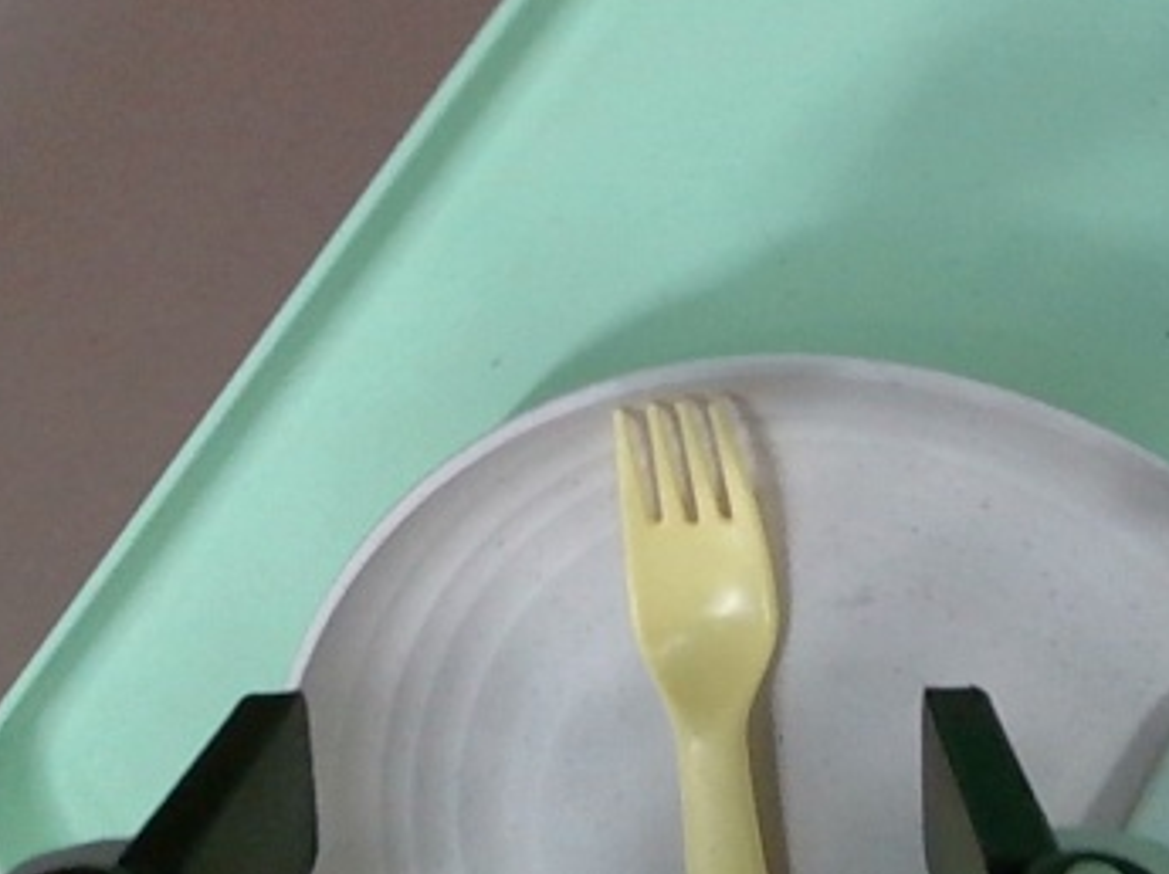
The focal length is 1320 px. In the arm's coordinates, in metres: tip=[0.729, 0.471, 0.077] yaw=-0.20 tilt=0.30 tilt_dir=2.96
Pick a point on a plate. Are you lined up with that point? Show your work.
Plate: at (977, 536)
Where the gripper would land: (735, 570)
Gap right in the picture: about 0.039 m
Gap up in the picture: about 0.006 m
Picture right, in the arm's axes = (cos(yaw), sin(yaw)) = (cos(-0.20), sin(-0.20)) = (0.980, -0.199)
Picture up, in the arm's axes = (-sin(yaw), cos(yaw)) = (0.199, 0.980)
Move = gap right * picture right + gap up * picture up = 0.039 * (0.980, -0.199) + 0.006 * (0.199, 0.980) = (0.039, -0.002) m
New position = tip + move = (0.729, 0.471) + (0.039, -0.002) = (0.768, 0.469) m
Distance to move = sqrt(0.039^2 + (-0.002)^2) = 0.039 m
Lined up (within 0.02 m)? 0.039 >= 0.02, so no
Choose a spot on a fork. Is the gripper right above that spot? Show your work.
Fork: at (699, 550)
Where the gripper would land: (735, 570)
Gap right in the picture: about -0.006 m
Gap up in the picture: about 0.003 m
Picture right, in the arm's axes = (cos(yaw), sin(yaw)) = (cos(-0.20), sin(-0.20)) = (0.980, -0.199)
Picture up, in the arm's axes = (-sin(yaw), cos(yaw)) = (0.199, 0.980)
Move = gap right * picture right + gap up * picture up = -0.006 * (0.980, -0.199) + 0.003 * (0.199, 0.980) = (-0.005, 0.004) m
New position = tip + move = (0.729, 0.471) + (-0.005, 0.004) = (0.724, 0.475) m
Distance to move = sqrt((-0.005)^2 + 0.004^2) = 0.006 m
Lined up (within 0.02 m)? 0.006 < 0.02, so yes
